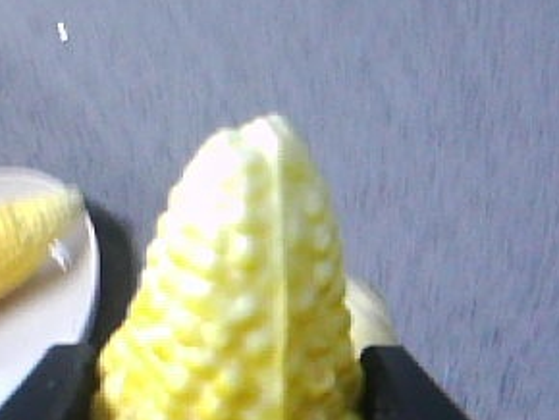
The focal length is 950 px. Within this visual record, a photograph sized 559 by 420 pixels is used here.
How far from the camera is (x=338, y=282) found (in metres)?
0.106

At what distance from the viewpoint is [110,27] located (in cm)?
62.3

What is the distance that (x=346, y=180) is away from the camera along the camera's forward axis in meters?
0.461

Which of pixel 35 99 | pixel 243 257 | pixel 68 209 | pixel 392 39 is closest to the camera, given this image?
pixel 243 257

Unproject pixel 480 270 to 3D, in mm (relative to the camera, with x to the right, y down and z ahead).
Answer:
(84, 25, 402)

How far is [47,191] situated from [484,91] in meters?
0.232

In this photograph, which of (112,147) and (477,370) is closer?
(477,370)

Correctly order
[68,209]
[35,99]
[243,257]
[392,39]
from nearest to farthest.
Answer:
[243,257] → [68,209] → [392,39] → [35,99]

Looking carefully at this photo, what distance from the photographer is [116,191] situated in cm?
52.2

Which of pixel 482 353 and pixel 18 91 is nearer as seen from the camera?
pixel 482 353

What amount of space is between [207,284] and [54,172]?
473mm

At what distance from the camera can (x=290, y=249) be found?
0.099 m

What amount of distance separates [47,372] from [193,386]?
17 millimetres

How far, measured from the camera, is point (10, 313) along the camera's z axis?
1.598 ft

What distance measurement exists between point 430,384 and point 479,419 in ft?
0.885

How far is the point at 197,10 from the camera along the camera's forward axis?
0.594 meters

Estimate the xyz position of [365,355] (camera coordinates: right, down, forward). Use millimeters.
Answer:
(10, 18, 116)

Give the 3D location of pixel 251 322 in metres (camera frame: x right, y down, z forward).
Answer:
(-0.003, 0.012, 0.099)

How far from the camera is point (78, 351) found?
0.111m

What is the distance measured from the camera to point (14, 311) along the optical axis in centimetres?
48.6

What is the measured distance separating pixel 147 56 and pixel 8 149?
105mm

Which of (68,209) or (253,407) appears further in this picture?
(68,209)
